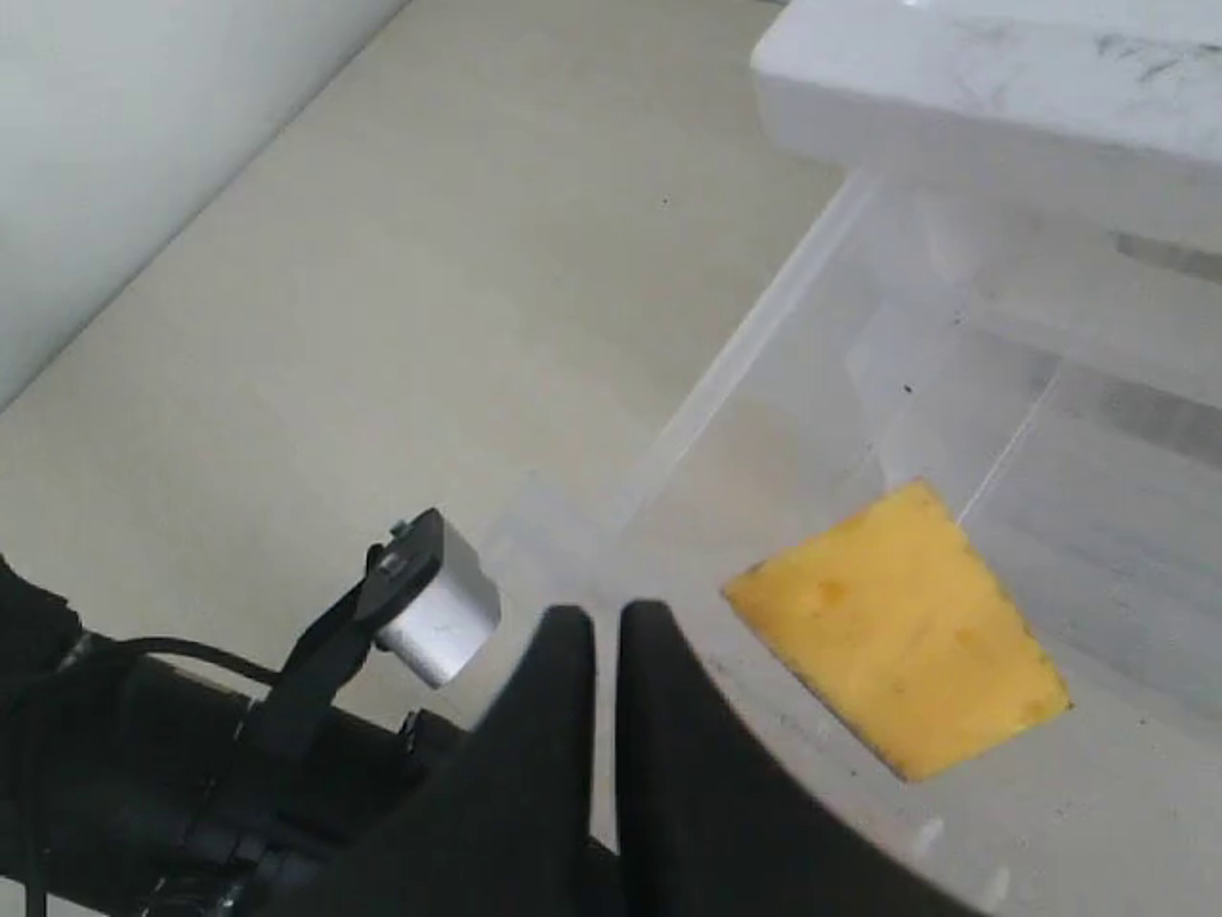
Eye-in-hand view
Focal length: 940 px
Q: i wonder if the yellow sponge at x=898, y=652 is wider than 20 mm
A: yes
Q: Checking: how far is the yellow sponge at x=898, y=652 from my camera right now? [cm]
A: 15.0 cm
